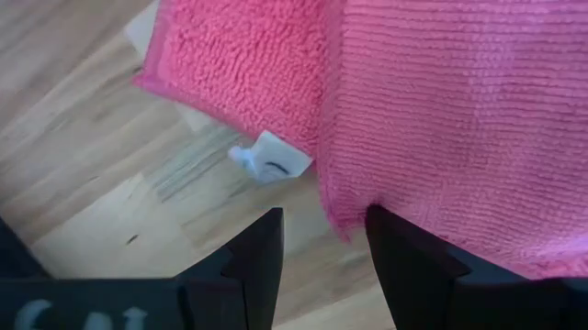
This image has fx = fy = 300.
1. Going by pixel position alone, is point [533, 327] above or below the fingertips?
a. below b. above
a.
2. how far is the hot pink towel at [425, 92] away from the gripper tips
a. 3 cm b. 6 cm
b.
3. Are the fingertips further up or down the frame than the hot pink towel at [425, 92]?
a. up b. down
b.
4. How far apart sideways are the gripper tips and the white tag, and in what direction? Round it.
Left by 2 cm.
